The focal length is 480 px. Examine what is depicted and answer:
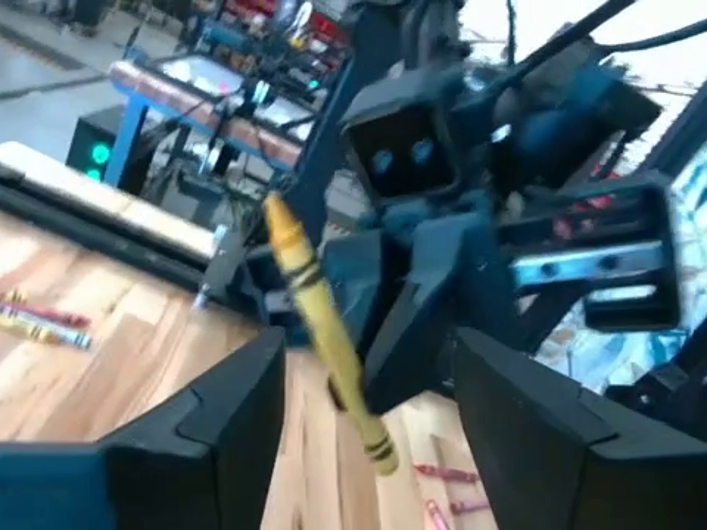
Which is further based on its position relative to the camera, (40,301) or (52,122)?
(52,122)

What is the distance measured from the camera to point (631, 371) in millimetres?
2109

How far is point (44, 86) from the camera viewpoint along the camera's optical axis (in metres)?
3.40

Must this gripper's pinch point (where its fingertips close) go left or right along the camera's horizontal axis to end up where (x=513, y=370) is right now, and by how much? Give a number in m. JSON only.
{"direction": "right", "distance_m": 0.022}

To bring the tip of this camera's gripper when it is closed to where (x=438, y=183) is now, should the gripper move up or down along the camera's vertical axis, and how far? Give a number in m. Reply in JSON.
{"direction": "up", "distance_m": 0.056}

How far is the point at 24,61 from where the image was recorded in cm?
362.1

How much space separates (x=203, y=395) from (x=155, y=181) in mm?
2597

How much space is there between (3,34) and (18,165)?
4562mm

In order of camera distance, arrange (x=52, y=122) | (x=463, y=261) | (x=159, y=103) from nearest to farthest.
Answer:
(x=463, y=261) < (x=159, y=103) < (x=52, y=122)

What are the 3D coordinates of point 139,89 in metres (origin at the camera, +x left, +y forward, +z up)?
(0.662, 1.440, 0.543)

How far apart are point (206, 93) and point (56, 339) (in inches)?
53.31

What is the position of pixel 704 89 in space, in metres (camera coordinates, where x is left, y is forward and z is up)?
(-0.383, 0.535, 0.192)

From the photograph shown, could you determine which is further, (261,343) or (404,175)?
(404,175)

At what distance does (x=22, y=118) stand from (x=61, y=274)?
3001 mm

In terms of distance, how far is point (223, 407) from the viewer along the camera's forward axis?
0.220 feet

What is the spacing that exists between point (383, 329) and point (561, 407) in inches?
3.48

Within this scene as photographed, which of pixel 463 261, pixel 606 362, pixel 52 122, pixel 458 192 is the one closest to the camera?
pixel 463 261

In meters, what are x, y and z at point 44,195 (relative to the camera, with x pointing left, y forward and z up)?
(0.390, 0.582, 0.088)

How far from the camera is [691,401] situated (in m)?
0.72

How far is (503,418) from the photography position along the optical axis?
0.08m

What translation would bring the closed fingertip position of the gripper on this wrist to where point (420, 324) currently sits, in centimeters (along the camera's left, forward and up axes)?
(-1.7, 4.9, 0.0)

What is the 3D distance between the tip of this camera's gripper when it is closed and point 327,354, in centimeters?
2.9

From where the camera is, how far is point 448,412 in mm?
655

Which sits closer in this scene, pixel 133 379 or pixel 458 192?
pixel 458 192

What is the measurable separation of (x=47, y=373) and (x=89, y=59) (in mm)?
5203

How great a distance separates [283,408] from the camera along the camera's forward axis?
3.81 inches

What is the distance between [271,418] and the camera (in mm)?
86
